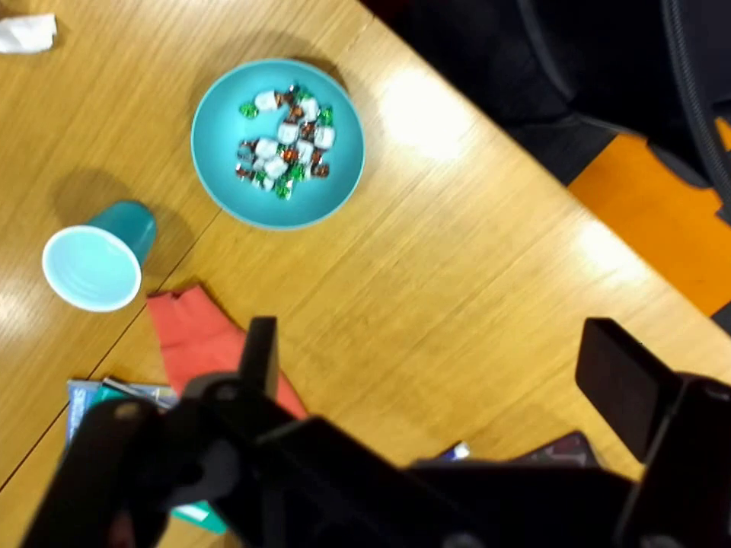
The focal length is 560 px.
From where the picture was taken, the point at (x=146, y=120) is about 0.57 m away.
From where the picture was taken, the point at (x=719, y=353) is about 0.76 m away.
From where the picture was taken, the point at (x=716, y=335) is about 0.75 m away.
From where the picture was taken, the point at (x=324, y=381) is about 0.77 m away.
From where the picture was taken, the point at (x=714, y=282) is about 1.64 m away.
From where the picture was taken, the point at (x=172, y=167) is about 0.60 m away.
